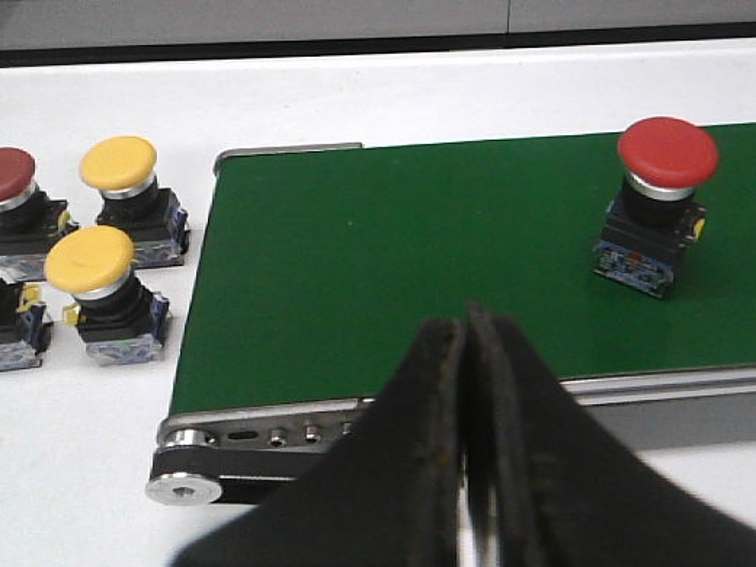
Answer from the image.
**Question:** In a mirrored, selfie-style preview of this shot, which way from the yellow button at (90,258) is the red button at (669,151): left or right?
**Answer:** Left.

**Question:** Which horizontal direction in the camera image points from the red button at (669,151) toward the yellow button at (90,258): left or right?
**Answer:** Left.

